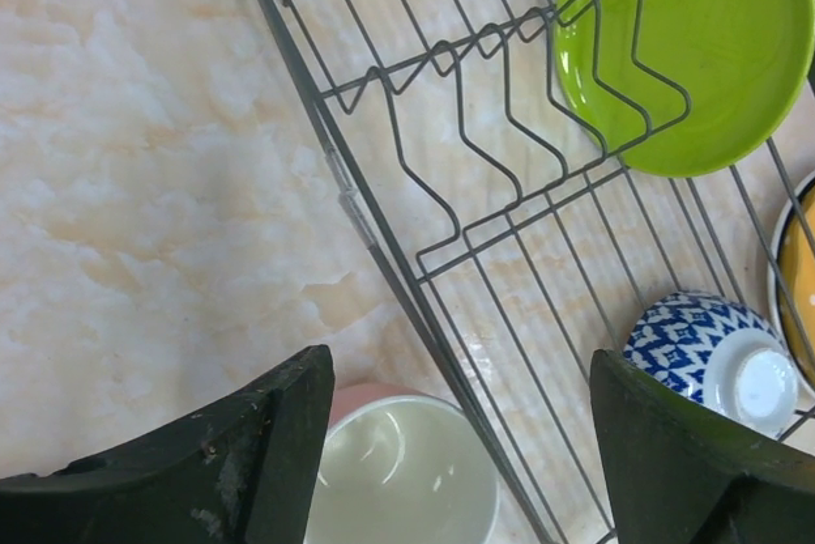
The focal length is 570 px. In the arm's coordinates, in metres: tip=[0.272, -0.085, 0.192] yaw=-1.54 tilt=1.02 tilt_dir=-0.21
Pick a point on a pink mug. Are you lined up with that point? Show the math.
Pink mug: pixel (404, 510)
Spot straight below the gripper: (342, 357)
Offset right in the picture ≈ 0.024 m
Offset up in the picture ≈ -0.072 m
Picture right, in the arm's axes = (cos(yaw), sin(yaw)) = (cos(-1.54), sin(-1.54)) = (0.031, -1.000)
Picture up, in the arm's axes = (-sin(yaw), cos(yaw)) = (1.000, 0.031)
Move = offset right * picture right + offset up * picture up = 0.024 * (0.031, -1.000) + (-0.072) * (1.000, 0.031) = (-0.071, -0.026) m
Target = tip + move = (0.272, -0.085) + (-0.071, -0.026) = (0.201, -0.111) m
Distance to move = sqrt((-0.071)^2 + (-0.026)^2) = 0.076 m
Lined up (within 0.02 m)? 0.076 >= 0.02, so no
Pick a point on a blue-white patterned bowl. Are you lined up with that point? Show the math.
Blue-white patterned bowl: pixel (707, 347)
Spot straight below the gripper: (342, 357)
Offset right in the picture ≈ 0.194 m
Offset up in the picture ≈ 0.007 m
Picture right, in the arm's axes = (cos(yaw), sin(yaw)) = (cos(-1.54), sin(-1.54)) = (0.031, -1.000)
Picture up, in the arm's axes = (-sin(yaw), cos(yaw)) = (1.000, 0.031)
Move = offset right * picture right + offset up * picture up = 0.194 * (0.031, -1.000) + 0.007 * (1.000, 0.031) = (0.013, -0.194) m
Target = tip + move = (0.272, -0.085) + (0.013, -0.194) = (0.285, -0.279) m
Distance to move = sqrt(0.013^2 + (-0.194)^2) = 0.194 m
Lined up (within 0.02 m)? 0.194 >= 0.02, so no
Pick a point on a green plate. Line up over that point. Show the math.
Green plate: pixel (722, 46)
Spot straight below the gripper: (342, 357)
Offset right in the picture ≈ 0.171 m
Offset up in the picture ≈ 0.160 m
Picture right, in the arm's axes = (cos(yaw), sin(yaw)) = (cos(-1.54), sin(-1.54)) = (0.031, -1.000)
Picture up, in the arm's axes = (-sin(yaw), cos(yaw)) = (1.000, 0.031)
Move = offset right * picture right + offset up * picture up = 0.171 * (0.031, -1.000) + 0.160 * (1.000, 0.031) = (0.165, -0.166) m
Target = tip + move = (0.272, -0.085) + (0.165, -0.166) = (0.437, -0.251) m
Distance to move = sqrt(0.165^2 + (-0.166)^2) = 0.234 m
Lined up before moving (within 0.02 m)? 0.234 >= 0.02, so no
